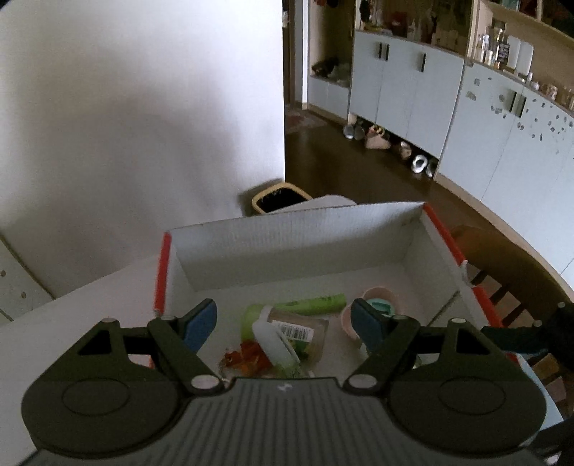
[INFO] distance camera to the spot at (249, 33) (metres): 0.731
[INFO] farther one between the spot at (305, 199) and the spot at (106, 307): spot at (305, 199)
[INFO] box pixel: (287, 229)
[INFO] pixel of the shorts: shorts not visible
